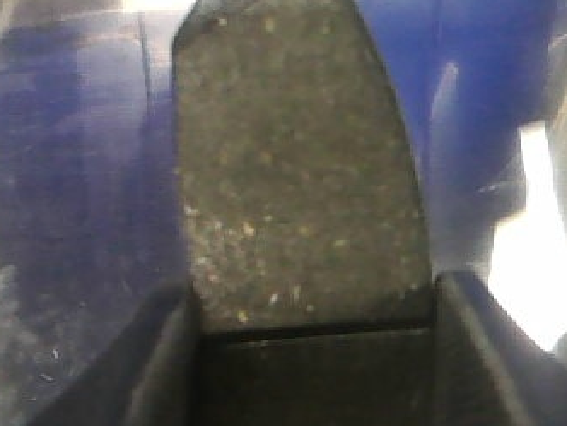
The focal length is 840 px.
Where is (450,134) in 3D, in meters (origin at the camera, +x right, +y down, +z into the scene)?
(0.102, -0.048, 0.510)

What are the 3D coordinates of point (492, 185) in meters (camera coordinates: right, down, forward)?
(0.121, -0.016, 0.483)

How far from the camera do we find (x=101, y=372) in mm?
94

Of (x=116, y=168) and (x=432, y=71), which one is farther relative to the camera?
(x=432, y=71)

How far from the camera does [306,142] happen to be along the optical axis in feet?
0.36

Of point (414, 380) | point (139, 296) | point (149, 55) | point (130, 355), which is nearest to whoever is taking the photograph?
point (130, 355)

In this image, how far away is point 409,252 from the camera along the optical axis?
110mm

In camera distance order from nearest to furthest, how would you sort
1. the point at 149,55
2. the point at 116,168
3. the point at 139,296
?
the point at 139,296
the point at 116,168
the point at 149,55

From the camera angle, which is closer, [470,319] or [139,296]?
[470,319]

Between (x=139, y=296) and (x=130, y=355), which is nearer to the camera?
(x=130, y=355)

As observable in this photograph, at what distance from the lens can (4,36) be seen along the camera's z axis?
20.21 inches

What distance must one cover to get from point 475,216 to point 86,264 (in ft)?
0.68

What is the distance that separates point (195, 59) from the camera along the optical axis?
11.0cm

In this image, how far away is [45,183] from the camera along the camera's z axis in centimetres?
43.8

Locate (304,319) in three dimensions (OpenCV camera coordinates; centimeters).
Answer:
(0.3, 1.4, 11.1)

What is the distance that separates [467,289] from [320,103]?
3.0cm

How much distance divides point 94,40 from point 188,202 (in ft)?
1.44

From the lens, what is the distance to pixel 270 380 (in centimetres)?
11.4

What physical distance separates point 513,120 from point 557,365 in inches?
17.88

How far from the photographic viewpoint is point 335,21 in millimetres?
109

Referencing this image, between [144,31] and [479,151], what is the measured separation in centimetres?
22.4

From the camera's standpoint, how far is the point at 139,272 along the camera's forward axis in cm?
40.8

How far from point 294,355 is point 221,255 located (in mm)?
16
